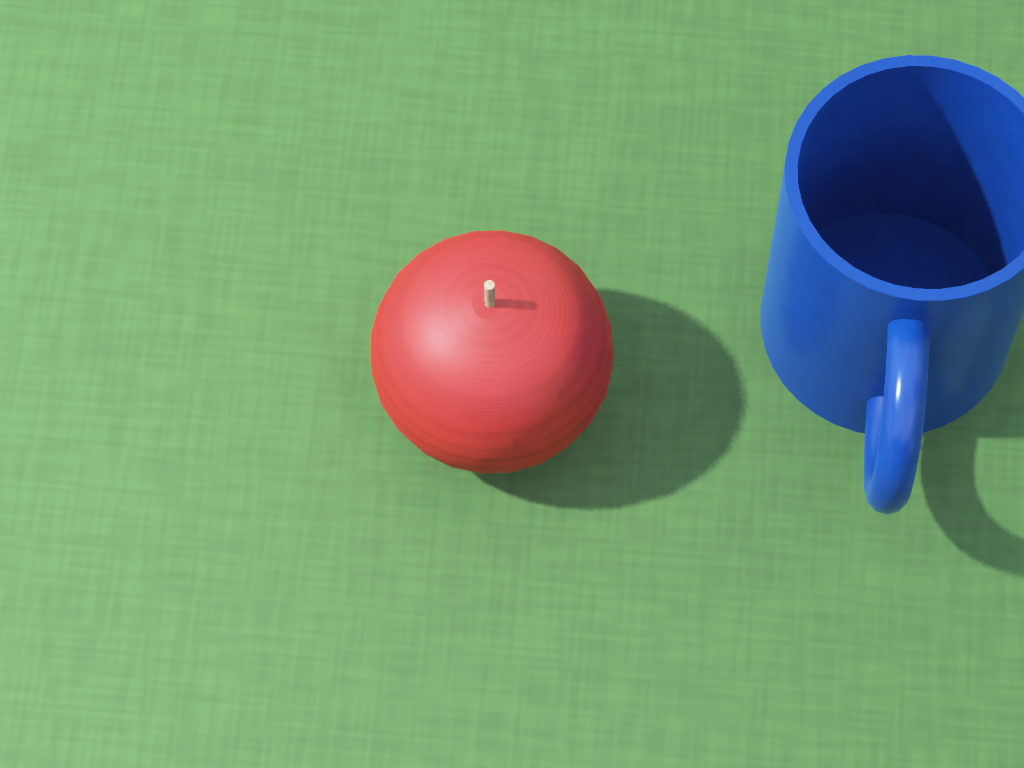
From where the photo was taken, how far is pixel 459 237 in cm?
69.6

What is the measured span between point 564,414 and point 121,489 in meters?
0.119

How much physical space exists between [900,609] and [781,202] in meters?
0.109

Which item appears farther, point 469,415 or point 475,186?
point 475,186

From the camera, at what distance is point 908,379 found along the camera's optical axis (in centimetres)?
65.2

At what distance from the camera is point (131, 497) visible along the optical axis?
718 millimetres

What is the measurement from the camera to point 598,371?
0.688 m

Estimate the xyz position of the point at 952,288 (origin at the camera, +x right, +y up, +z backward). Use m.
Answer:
(0.102, 0.022, -0.651)

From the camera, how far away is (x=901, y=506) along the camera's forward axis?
670 millimetres

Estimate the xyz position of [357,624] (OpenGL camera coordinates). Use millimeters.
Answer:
(-39, -60, -704)

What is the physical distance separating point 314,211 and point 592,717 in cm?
15.8

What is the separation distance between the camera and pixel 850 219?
2.440 ft

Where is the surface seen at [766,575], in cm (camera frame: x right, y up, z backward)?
(6.4, -4.8, -70.8)

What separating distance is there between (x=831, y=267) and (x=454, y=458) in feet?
0.347

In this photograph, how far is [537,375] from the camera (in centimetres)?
67.6

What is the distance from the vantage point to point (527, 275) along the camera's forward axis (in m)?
0.682

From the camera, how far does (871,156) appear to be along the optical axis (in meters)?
0.715

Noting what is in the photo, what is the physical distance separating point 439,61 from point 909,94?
5.65 inches

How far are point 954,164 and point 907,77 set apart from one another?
0.133ft

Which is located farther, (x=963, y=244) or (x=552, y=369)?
(x=963, y=244)
